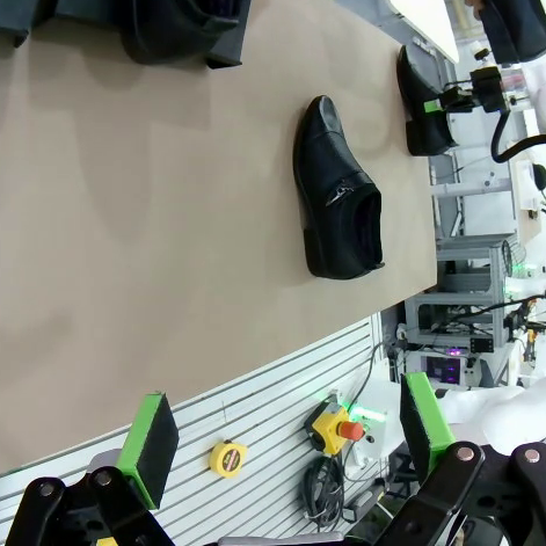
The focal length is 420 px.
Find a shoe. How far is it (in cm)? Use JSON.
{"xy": [342, 201], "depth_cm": 54.7}
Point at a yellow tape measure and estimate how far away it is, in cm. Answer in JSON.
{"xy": [228, 456], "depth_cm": 64.2}
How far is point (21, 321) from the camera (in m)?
0.31
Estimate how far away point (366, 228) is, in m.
0.58
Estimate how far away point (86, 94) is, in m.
0.35
